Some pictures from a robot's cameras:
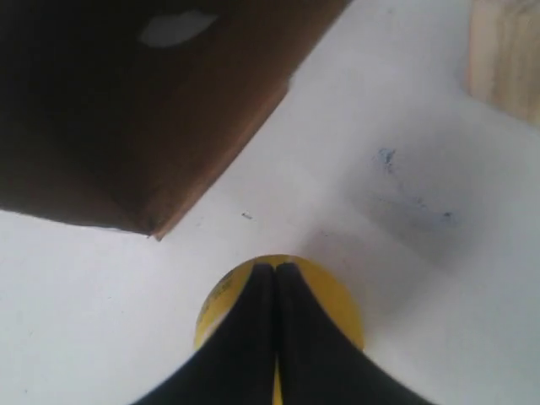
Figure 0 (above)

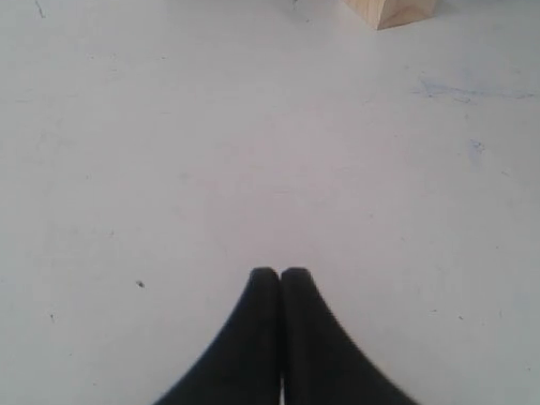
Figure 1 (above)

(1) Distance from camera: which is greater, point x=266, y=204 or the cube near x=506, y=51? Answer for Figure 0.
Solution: Point x=266, y=204, it's more distant.
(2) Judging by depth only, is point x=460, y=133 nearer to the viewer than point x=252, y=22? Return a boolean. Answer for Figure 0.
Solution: True
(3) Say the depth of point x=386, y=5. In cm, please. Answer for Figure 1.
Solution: It's 42.2 centimetres away.
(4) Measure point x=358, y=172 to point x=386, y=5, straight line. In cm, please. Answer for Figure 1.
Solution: Roughly 18.2 centimetres.
